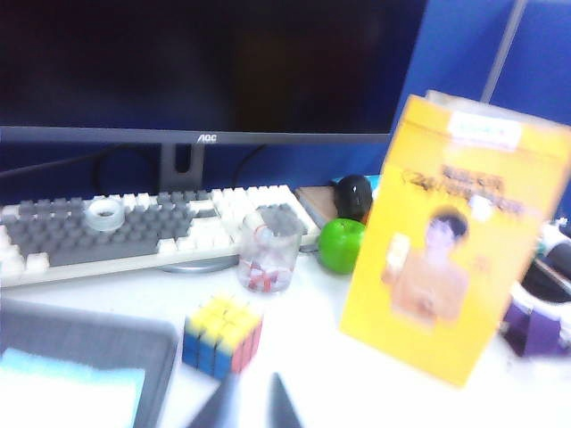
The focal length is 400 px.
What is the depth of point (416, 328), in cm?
44.2
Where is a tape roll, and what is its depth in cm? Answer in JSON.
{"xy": [106, 212], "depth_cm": 53.0}
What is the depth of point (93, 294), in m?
0.48
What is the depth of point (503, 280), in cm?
38.6
